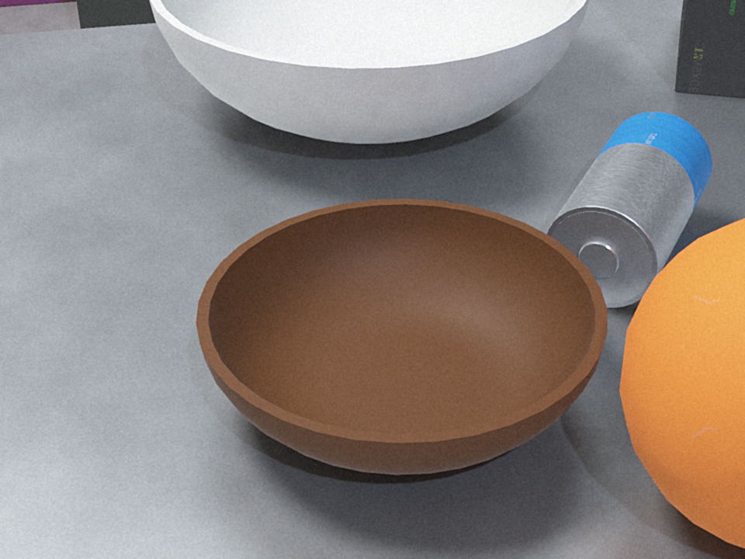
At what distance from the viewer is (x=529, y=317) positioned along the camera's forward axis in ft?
1.160

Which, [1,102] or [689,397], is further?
[1,102]

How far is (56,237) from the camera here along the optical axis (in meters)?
0.409

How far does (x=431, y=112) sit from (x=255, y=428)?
0.420ft

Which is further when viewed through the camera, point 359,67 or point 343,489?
point 359,67

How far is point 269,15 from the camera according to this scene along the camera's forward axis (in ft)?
1.672

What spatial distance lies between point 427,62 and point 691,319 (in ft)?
0.508

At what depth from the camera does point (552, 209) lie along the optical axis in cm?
41.9

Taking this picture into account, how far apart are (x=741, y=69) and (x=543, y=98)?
71 millimetres

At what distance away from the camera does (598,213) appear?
0.359 meters

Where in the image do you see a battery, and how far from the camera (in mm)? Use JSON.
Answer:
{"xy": [635, 203], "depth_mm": 361}

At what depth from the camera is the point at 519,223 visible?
360mm

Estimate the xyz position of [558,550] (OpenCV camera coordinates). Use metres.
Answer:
(0.042, 0.061, 0.299)

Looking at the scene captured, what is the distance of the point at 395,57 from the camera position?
503 mm

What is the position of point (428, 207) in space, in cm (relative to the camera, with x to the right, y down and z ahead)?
(1.6, -2.0, 36.8)

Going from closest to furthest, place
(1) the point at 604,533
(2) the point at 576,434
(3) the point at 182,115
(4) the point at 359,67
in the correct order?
(1) the point at 604,533 → (2) the point at 576,434 → (4) the point at 359,67 → (3) the point at 182,115

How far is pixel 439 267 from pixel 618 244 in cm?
5.0

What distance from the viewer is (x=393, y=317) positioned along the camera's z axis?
14.39 inches
